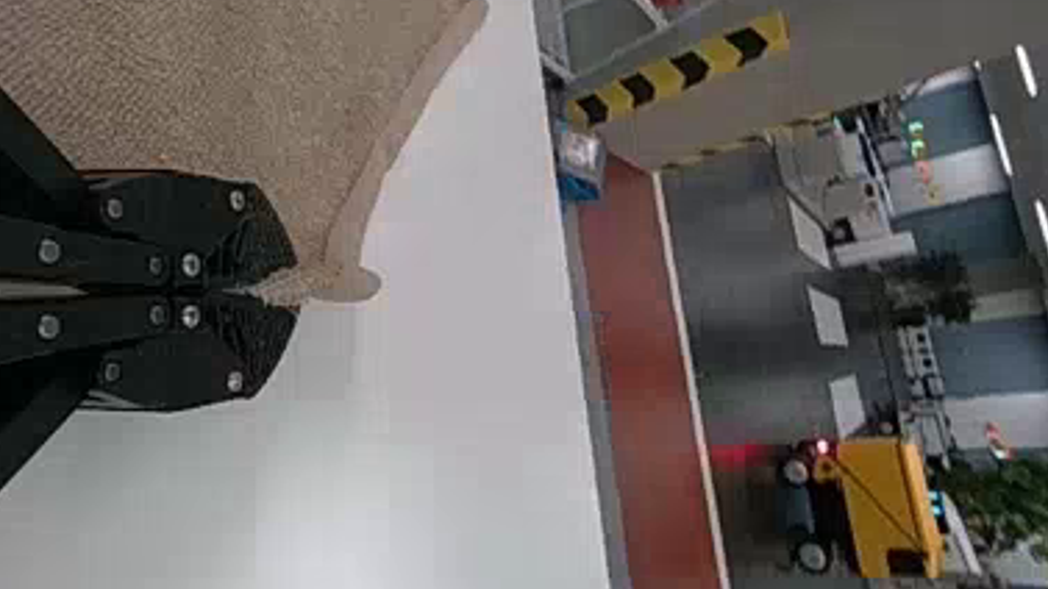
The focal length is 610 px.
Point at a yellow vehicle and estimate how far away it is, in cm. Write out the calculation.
Pixel: (860, 476)
Opposite edges: (863, 440), (863, 573)
Size in the image = 573 - 440 = 133 px
Real size ≈ 74.4 cm
Depth = focal length * real size / size in the image = 610 * 74.4 / 133 = 341.2 cm
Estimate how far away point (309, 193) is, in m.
0.259
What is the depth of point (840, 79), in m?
2.167
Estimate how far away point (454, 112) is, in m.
0.350
